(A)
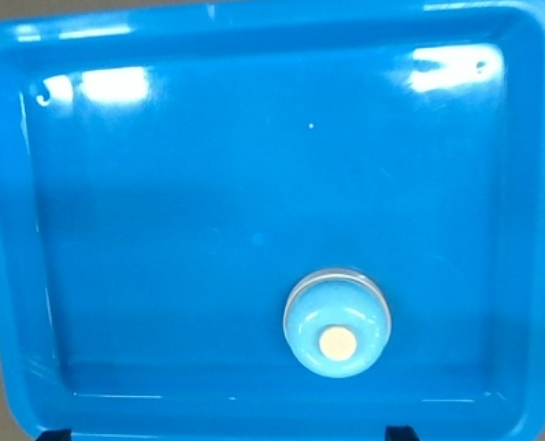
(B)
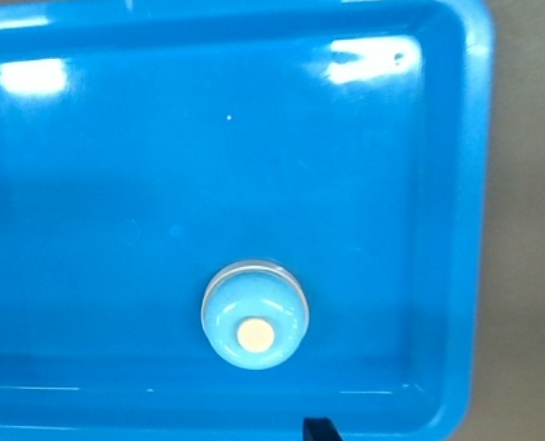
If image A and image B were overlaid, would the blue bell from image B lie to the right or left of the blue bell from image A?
left
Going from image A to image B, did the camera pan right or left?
right
